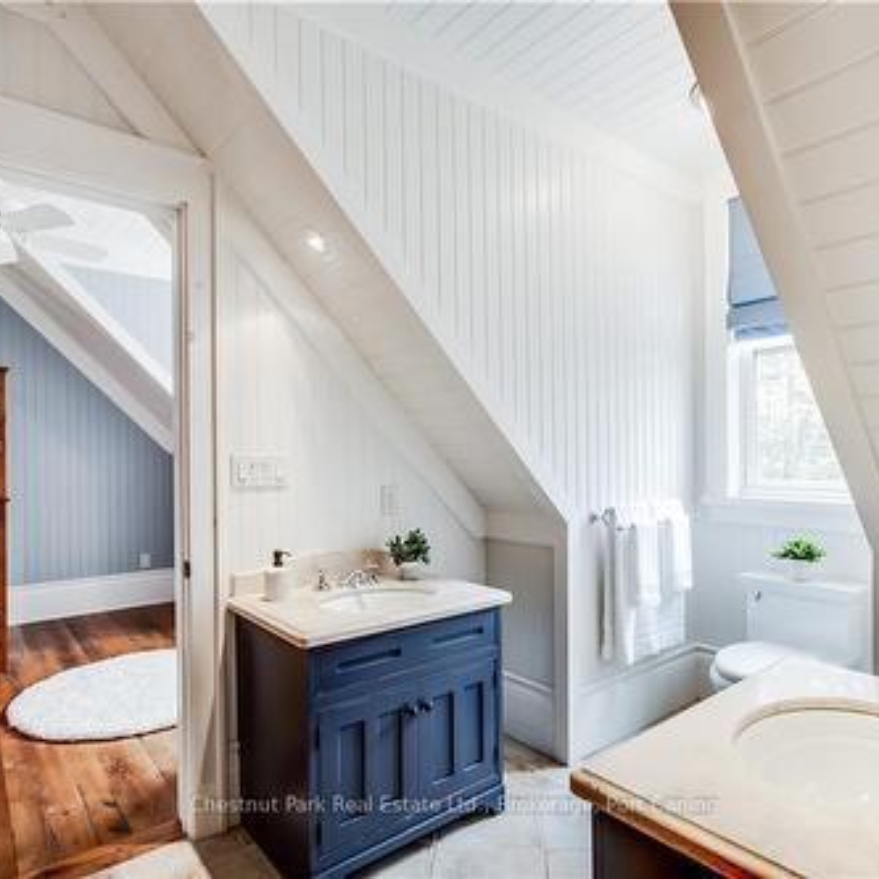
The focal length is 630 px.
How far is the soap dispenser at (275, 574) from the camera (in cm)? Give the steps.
Edges: (279, 549), (275, 600)
Actual size ≈ 17.1 cm
Size in pixels = √((279 − 275)² + (600 − 549)²) = 51 px
Depth = focal length × actual size / size in pixels = 630 × 17.1 / 51 = 211.2 cm
